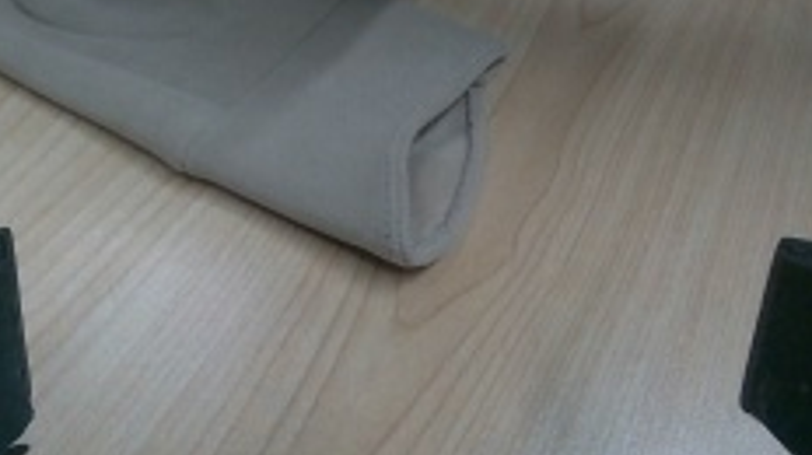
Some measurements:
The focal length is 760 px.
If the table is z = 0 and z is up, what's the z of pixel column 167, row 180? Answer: 0.0 in
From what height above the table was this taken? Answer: 5.0 in
